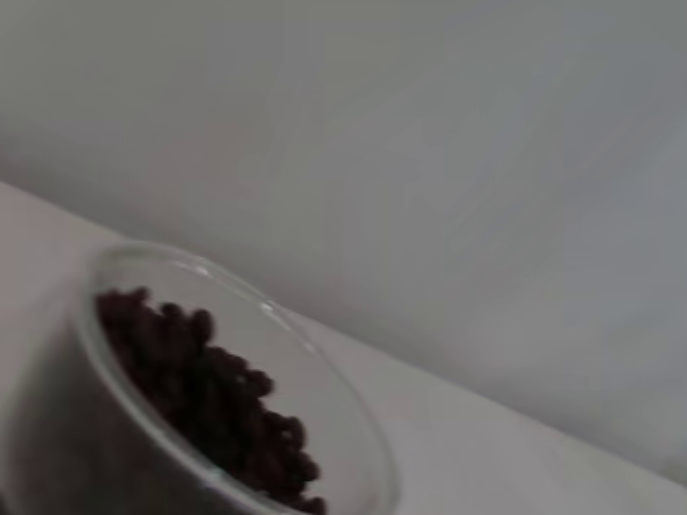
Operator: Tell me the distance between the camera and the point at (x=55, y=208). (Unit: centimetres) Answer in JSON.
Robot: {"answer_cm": 43.6}
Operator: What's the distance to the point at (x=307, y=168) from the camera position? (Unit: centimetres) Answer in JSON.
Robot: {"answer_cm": 48.7}
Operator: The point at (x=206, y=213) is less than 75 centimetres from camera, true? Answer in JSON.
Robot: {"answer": true}
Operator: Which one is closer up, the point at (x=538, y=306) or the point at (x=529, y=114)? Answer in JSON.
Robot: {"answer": "point at (x=529, y=114)"}
